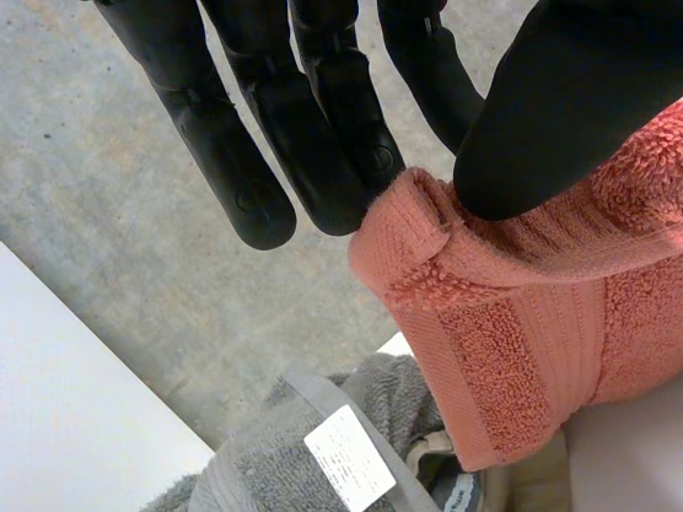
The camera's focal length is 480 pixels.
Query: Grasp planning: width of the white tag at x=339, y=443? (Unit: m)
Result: 0.027 m.
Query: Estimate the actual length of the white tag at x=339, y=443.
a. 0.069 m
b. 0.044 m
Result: b.
